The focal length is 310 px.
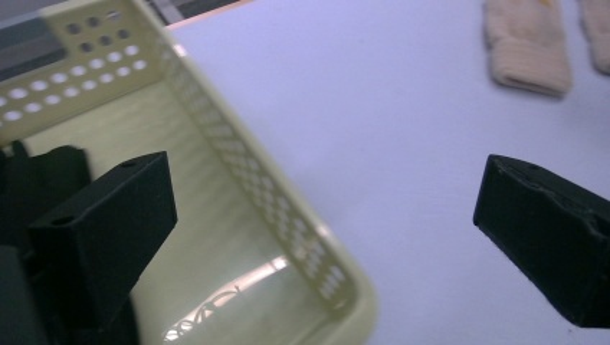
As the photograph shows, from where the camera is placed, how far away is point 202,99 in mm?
216

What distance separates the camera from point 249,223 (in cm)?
23.0

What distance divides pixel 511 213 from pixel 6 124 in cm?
33.2

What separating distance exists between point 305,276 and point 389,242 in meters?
0.068

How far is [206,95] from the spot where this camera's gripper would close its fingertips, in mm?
128

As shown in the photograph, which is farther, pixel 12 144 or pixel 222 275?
pixel 12 144

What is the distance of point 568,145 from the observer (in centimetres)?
28.2

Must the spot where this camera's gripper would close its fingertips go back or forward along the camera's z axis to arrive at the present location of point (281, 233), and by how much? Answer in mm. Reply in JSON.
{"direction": "forward", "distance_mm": 93}

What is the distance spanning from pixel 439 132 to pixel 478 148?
0.118 ft

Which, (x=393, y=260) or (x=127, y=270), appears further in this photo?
(x=393, y=260)

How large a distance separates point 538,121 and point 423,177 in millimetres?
140

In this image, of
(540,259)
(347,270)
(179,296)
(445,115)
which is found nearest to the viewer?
(540,259)

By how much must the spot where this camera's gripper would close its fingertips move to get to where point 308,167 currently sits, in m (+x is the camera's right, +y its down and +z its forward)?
(-0.007, -0.006, 0.148)

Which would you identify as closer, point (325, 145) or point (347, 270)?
point (347, 270)

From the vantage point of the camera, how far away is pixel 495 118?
11.63 inches

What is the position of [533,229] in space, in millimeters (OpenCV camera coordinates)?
(49, 12, 67)

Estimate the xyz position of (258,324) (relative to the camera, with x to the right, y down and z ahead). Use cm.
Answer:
(-3.0, 9.5, 19.6)

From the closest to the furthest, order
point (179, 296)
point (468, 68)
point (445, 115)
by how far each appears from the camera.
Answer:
point (179, 296), point (445, 115), point (468, 68)

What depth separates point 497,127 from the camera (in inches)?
11.41

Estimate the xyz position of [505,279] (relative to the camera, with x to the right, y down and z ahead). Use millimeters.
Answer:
(142, 76, 219)

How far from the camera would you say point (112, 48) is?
0.255 meters

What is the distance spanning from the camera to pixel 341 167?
261 millimetres

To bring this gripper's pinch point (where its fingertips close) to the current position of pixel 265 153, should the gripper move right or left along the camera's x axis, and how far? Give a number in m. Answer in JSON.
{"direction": "left", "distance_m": 0.032}

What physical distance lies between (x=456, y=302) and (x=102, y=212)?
22.2 cm

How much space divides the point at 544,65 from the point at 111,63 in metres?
0.404

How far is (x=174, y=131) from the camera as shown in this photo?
0.882 ft

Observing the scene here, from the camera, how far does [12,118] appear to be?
0.242 meters
